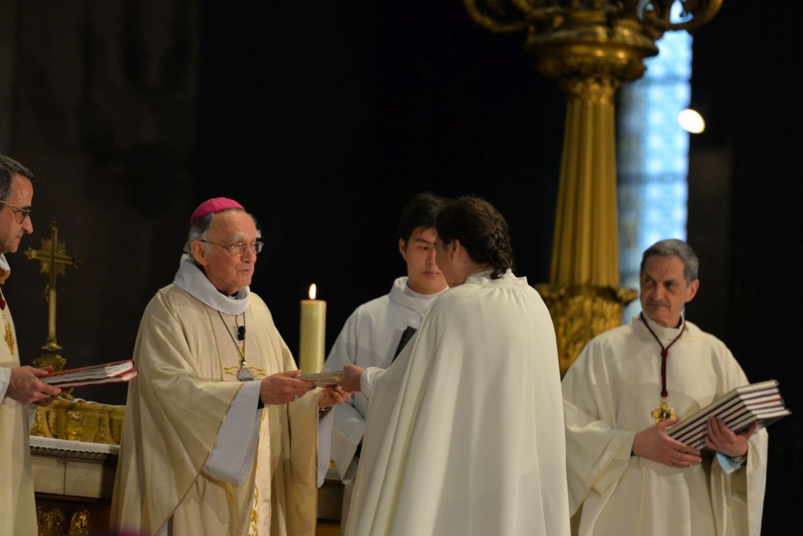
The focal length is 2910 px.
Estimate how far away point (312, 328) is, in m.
11.336
